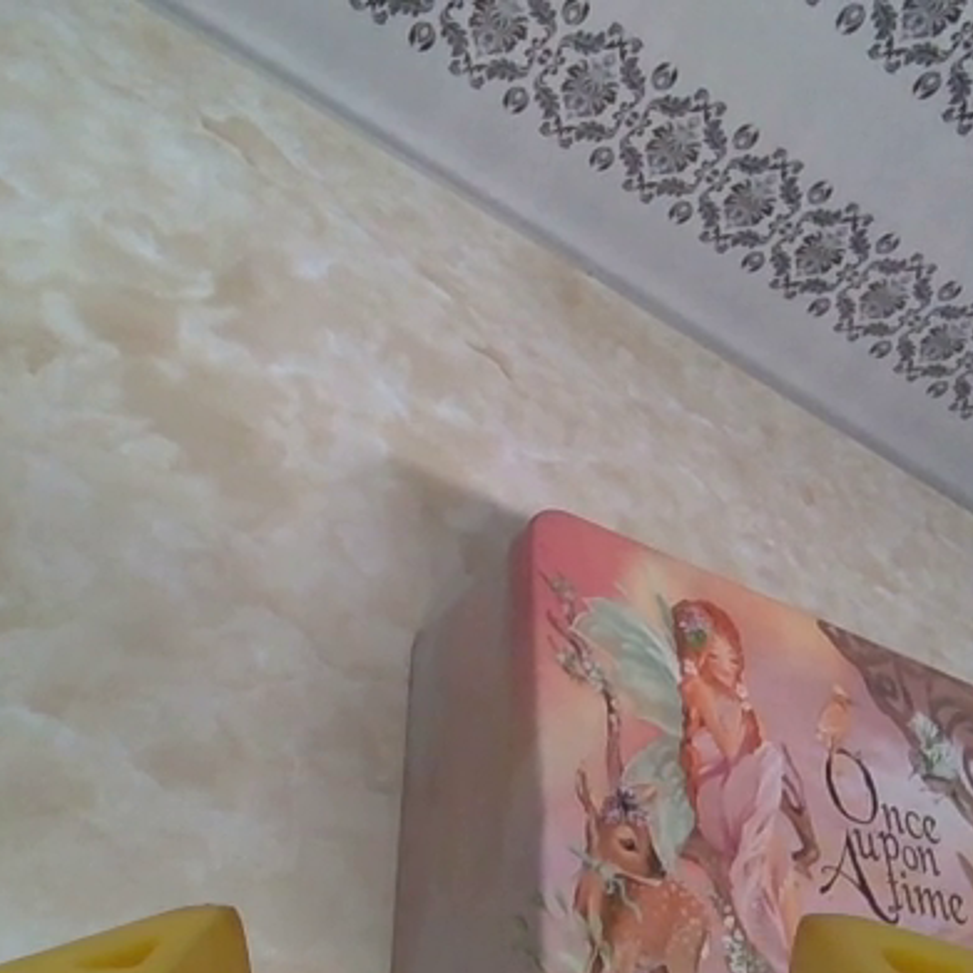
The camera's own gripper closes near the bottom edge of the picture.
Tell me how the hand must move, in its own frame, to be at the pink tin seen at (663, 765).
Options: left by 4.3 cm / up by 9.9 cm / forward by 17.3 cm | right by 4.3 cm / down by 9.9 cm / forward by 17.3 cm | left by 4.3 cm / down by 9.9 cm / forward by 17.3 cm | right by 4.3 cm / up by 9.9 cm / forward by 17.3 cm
right by 4.3 cm / down by 9.9 cm / forward by 17.3 cm

